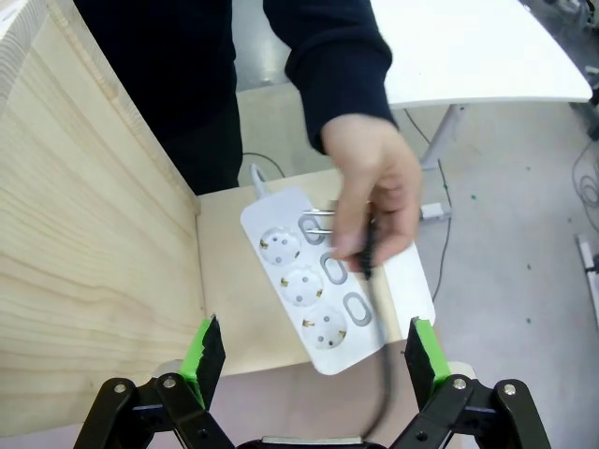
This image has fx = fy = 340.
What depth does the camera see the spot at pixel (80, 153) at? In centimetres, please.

14.4

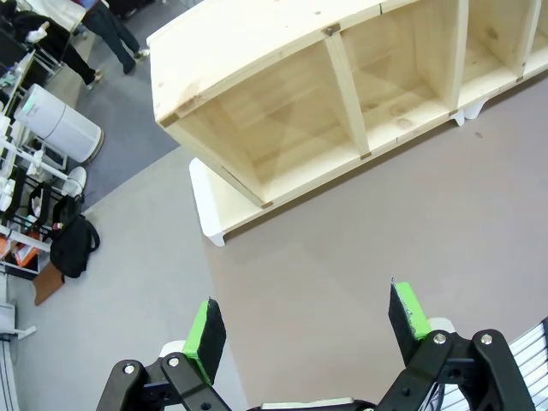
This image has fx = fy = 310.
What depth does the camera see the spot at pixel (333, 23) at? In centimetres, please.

26.6

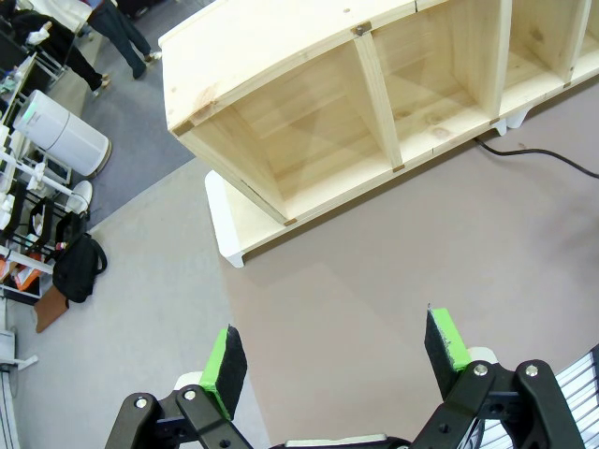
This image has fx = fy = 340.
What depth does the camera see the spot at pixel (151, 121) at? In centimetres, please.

230.6

